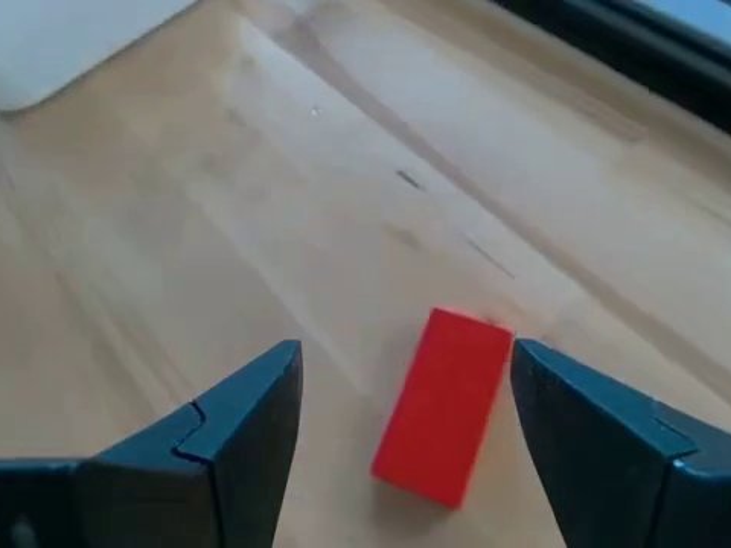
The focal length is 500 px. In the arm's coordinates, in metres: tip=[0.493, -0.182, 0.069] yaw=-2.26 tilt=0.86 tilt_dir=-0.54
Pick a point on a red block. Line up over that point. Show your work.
Red block: at (446, 402)
Spot straight below the gripper: (428, 418)
Error right in the picture ≈ 0.006 m
Error up in the picture ≈ 0.005 m
Picture right, in the arm's axes = (cos(yaw), sin(yaw)) = (cos(-2.26), sin(-2.26)) = (-0.636, -0.772)
Picture up, in the arm's axes = (-sin(yaw), cos(yaw)) = (0.772, -0.636)
Move = error right * picture right + error up * picture up = 0.006 * (-0.636, -0.772) + 0.005 * (0.772, -0.636) = (0.000, -0.008) m
New position = tip + move = (0.493, -0.182) + (0.000, -0.008) = (0.493, -0.190) m
Length of the move = sqrt(0.000^2 + (-0.008)^2) = 0.008 m
Lined up to begin with (within 0.02 m)? 0.008 < 0.02, so yes
